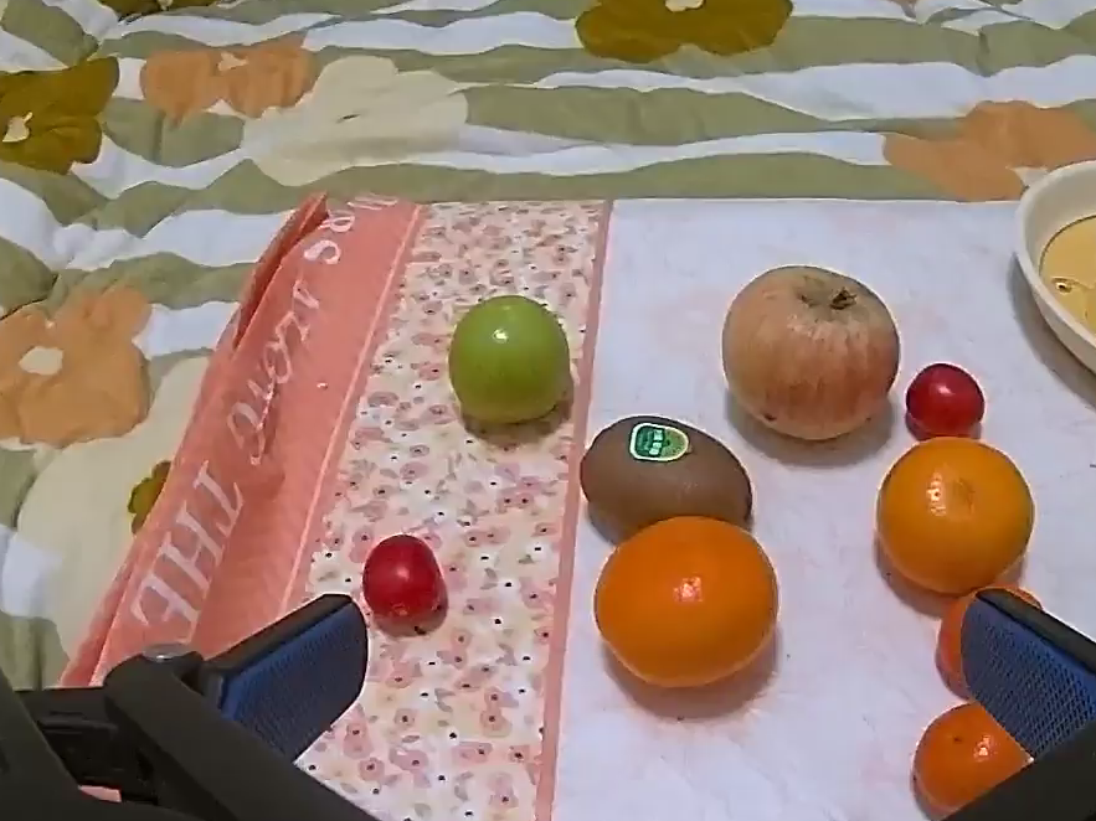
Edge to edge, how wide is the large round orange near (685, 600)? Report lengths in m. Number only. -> 0.060
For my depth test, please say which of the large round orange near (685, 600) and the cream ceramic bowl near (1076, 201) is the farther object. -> cream ceramic bowl
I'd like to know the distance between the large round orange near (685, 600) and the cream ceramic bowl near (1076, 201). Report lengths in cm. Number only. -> 34.2
